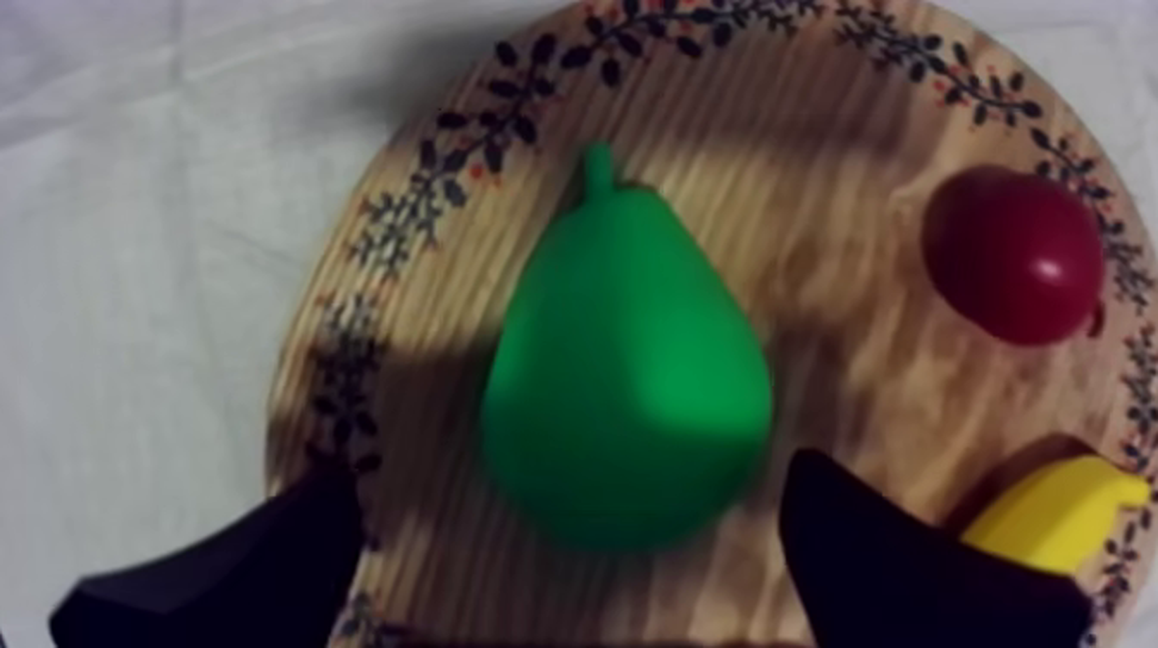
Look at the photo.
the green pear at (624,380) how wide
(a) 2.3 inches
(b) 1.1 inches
(a) 2.3 inches
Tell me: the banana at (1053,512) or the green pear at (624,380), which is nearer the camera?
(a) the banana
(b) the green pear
(b) the green pear
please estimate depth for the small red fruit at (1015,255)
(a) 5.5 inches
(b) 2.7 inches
(a) 5.5 inches
